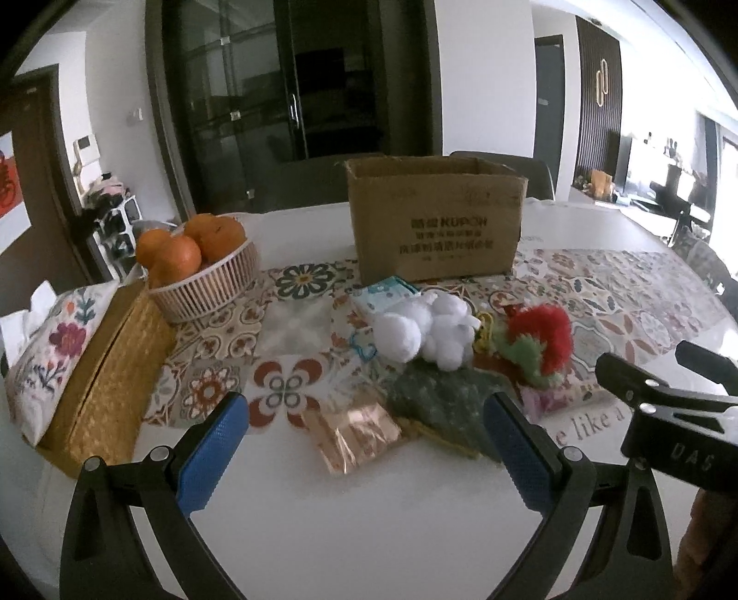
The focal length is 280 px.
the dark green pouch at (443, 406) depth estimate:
21.6 centimeters
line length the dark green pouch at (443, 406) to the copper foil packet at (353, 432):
7.5 centimeters
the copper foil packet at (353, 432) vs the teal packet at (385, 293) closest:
the copper foil packet
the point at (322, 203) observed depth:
68.6 centimeters
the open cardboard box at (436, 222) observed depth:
33.1 centimeters
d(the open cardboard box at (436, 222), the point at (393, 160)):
15.6 centimeters
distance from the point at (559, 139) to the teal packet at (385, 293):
315.5 centimeters
